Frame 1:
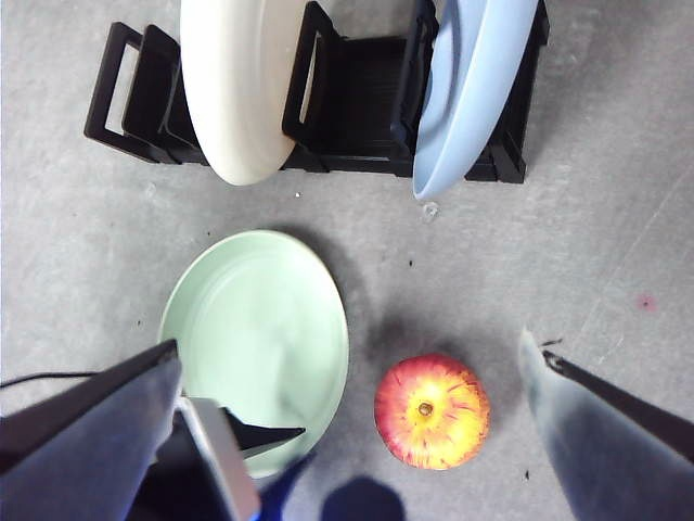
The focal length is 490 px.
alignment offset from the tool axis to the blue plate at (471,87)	right by 2.0 inches, up by 2.6 inches
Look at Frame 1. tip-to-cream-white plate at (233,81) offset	left by 2.7 inches, up by 2.6 inches, forward by 7.0 inches
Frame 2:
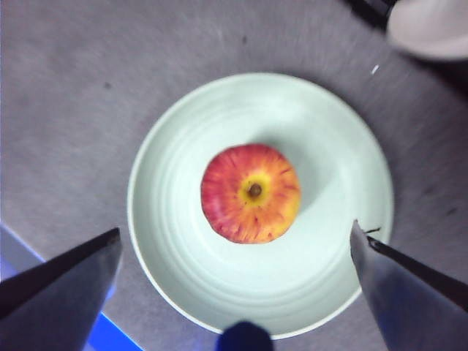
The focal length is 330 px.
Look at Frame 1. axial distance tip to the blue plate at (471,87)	4.2 inches
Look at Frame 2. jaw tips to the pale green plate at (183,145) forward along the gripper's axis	5.7 inches
